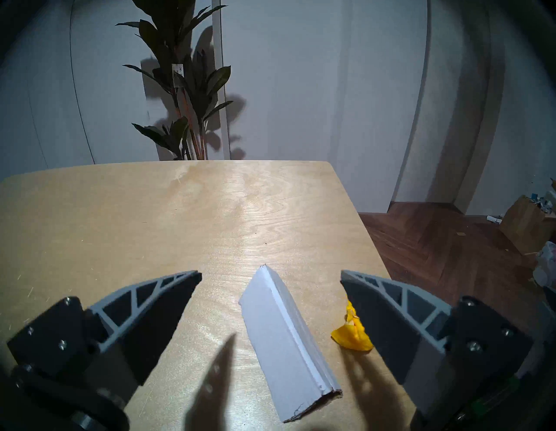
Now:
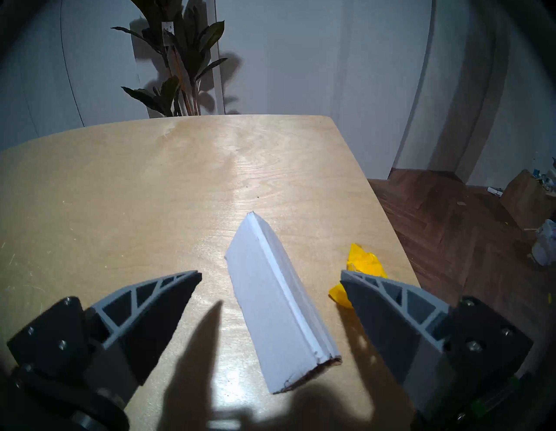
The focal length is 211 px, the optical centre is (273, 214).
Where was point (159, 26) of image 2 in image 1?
[170, 68]
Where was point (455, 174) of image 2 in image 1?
[454, 205]
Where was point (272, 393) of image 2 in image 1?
[283, 421]
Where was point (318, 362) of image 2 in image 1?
[322, 394]
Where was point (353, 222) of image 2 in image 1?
[351, 267]
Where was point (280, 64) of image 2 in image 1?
[281, 106]
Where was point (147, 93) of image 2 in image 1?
[156, 131]
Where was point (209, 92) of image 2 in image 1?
[215, 132]
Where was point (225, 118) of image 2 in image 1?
[232, 164]
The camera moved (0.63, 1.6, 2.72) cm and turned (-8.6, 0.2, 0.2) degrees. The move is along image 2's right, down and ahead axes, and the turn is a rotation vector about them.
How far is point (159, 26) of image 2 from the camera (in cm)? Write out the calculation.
In image 1: (170, 68)
Lens distortion: too large to triangulate
Estimated depth ≈ 84.3 cm
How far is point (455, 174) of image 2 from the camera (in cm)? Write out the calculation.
In image 1: (454, 205)
Lens distortion: too large to triangulate
Estimated depth ≈ 173.7 cm
